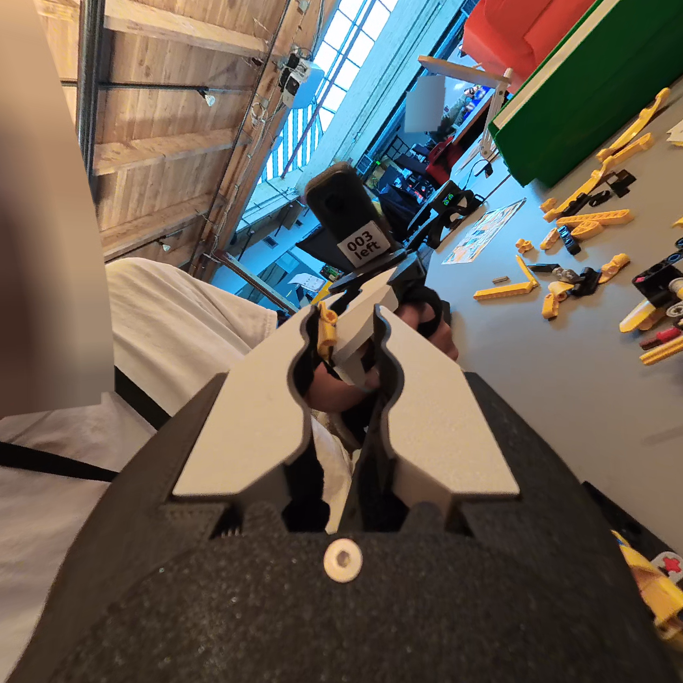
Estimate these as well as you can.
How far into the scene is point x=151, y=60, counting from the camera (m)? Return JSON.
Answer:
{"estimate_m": 3.172}
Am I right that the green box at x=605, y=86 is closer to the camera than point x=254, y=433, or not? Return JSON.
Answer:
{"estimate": false}
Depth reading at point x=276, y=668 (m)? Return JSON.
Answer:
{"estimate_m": 0.040}
